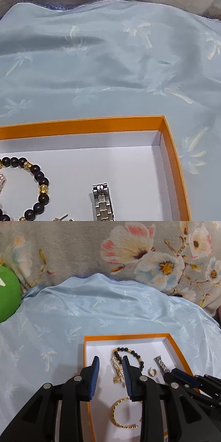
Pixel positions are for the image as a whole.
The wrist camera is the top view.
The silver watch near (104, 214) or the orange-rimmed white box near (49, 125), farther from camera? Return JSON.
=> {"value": "orange-rimmed white box"}
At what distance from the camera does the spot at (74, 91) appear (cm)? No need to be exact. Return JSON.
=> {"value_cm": 29}
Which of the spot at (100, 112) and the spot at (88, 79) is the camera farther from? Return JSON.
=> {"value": "spot at (88, 79)"}
